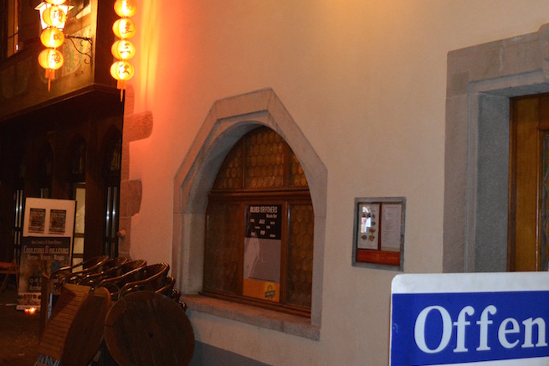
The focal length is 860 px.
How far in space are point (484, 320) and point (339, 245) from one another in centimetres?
351

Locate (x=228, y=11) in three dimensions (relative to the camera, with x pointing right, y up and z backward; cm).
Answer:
(-47, 173, -869)

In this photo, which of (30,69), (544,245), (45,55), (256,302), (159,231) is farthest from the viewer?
(30,69)

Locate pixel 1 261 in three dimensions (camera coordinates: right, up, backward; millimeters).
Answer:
(-6227, -1792, -20004)

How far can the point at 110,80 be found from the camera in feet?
41.7

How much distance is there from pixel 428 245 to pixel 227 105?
10.9 feet

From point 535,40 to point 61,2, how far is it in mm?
9244

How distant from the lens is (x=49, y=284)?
30.8 feet

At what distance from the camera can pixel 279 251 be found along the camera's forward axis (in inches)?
320

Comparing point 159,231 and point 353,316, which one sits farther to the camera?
point 159,231

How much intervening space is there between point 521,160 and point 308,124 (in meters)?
2.31

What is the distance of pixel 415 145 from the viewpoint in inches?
237

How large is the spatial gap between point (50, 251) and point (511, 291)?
1173 centimetres

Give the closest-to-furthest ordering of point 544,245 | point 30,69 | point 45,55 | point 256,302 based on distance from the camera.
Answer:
point 544,245, point 256,302, point 45,55, point 30,69

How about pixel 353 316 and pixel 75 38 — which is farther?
pixel 75 38

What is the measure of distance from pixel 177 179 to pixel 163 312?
6.47 ft

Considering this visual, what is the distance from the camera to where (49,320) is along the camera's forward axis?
879 cm

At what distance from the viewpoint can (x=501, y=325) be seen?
3.39m

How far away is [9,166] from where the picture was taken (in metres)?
20.1

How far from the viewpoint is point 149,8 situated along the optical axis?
34.4 ft

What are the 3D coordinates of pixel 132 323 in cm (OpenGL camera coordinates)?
(-125, -124, -769)

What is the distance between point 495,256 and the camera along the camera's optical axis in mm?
5431

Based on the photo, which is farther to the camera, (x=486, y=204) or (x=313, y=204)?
(x=313, y=204)
